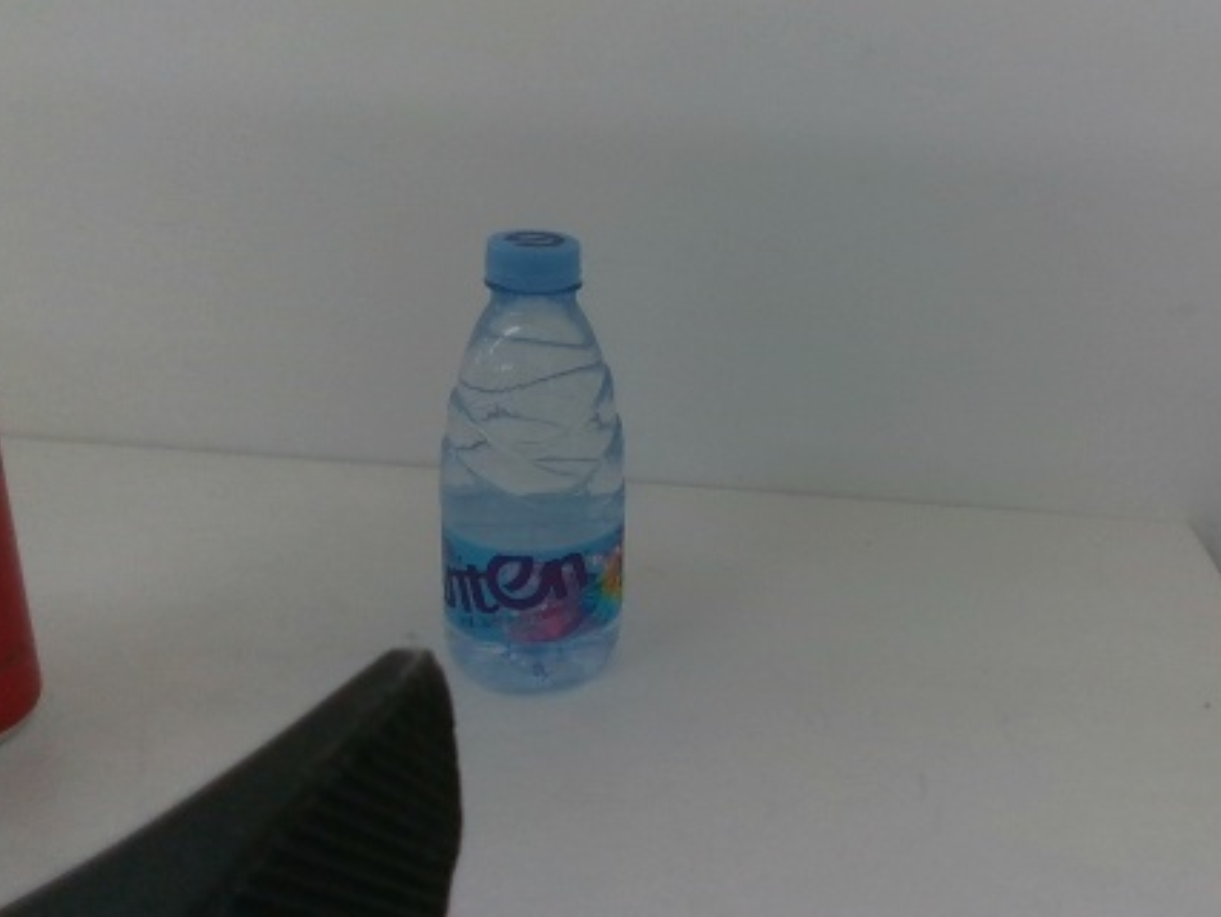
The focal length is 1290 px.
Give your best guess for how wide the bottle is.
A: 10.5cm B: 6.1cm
B
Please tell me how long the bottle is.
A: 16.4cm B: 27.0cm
A
